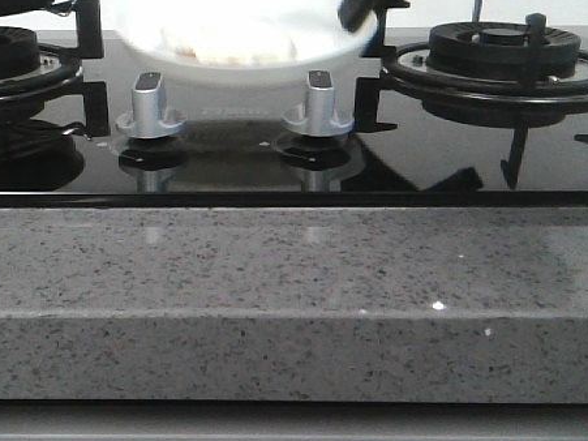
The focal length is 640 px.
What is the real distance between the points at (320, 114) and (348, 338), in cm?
14.6
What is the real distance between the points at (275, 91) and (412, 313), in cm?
60.9
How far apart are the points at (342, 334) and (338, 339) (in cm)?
0.3
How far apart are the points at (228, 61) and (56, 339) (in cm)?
20.8
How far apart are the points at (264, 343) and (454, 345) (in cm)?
7.0
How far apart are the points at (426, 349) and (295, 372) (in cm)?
4.9
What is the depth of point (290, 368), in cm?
24.0
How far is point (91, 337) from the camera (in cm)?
23.6
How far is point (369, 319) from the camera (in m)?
0.231
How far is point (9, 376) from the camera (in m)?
0.244
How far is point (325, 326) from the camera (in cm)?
23.2
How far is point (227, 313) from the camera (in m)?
0.232
